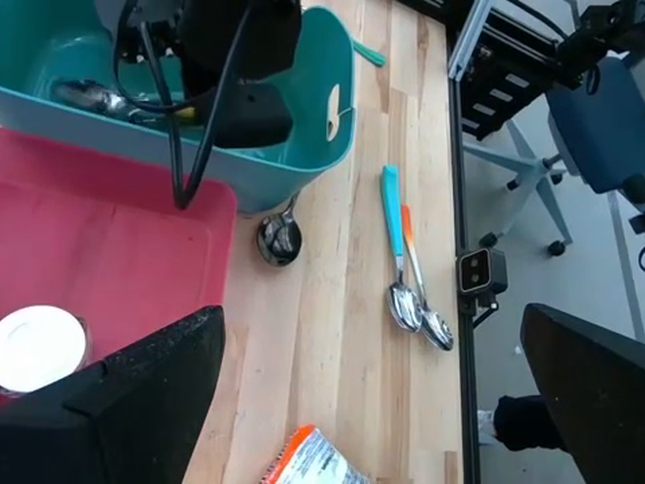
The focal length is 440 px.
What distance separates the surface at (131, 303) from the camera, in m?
0.355
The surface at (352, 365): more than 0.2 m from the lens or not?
yes
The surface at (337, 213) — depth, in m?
0.466
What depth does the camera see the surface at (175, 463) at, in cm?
8.2
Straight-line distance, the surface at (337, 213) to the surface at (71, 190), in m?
0.246
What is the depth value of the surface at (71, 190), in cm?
36.0
